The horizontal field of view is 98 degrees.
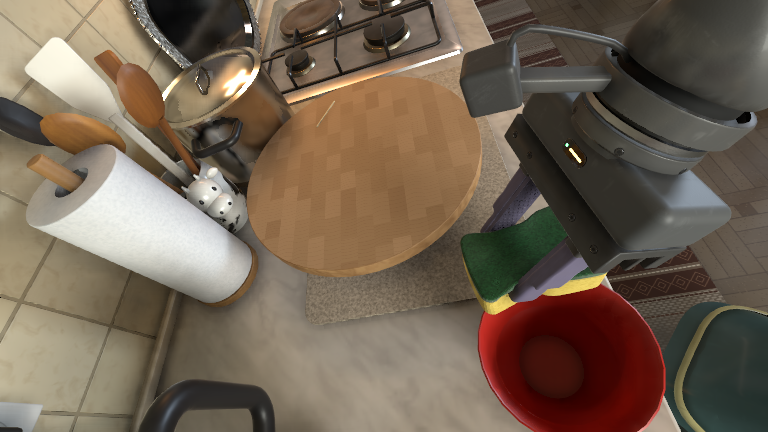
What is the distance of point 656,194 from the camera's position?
0.146 m

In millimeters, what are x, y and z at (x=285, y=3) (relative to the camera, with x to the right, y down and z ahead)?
(-316, -682, 1075)

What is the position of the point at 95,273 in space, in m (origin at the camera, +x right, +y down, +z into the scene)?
(-0.387, 0.077, 0.450)

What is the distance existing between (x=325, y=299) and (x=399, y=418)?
17.9 cm

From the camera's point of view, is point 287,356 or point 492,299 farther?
point 287,356

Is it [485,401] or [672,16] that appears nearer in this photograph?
[672,16]

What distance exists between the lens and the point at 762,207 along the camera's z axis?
117.1cm

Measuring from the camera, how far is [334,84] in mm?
753

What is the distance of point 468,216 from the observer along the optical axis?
0.484 meters

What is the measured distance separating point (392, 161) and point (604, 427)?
14.40 inches

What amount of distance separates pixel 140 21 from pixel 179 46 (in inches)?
3.55

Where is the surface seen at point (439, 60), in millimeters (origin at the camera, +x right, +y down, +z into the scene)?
(117, -327, 704)

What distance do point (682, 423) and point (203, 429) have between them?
0.985 meters

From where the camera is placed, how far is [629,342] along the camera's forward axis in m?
0.296

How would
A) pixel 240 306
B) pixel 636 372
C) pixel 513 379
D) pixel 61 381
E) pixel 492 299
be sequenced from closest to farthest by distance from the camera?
1. pixel 492 299
2. pixel 636 372
3. pixel 513 379
4. pixel 61 381
5. pixel 240 306

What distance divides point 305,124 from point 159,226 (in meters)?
0.288

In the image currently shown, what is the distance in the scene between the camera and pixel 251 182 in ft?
1.788

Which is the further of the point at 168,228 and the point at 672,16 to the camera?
the point at 168,228

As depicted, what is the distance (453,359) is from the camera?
0.395 metres

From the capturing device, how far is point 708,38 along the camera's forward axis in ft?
0.379

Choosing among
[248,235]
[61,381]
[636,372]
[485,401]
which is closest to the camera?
[636,372]

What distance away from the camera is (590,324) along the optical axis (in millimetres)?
337

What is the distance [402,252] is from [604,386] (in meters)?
0.235
